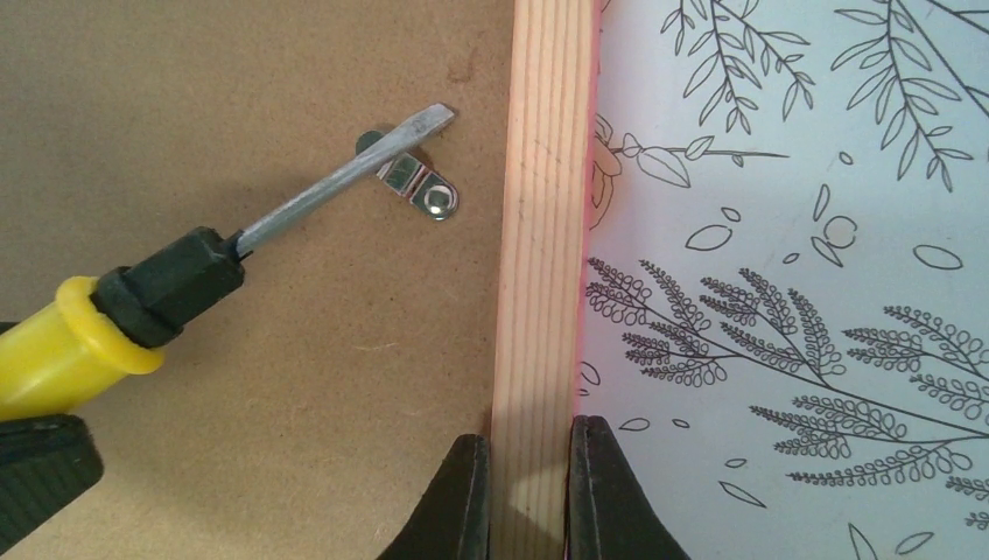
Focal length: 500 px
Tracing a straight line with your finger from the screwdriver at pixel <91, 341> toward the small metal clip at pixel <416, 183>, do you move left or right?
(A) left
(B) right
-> B
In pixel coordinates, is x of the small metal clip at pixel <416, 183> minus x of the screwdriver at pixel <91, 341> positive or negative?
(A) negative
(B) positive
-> B
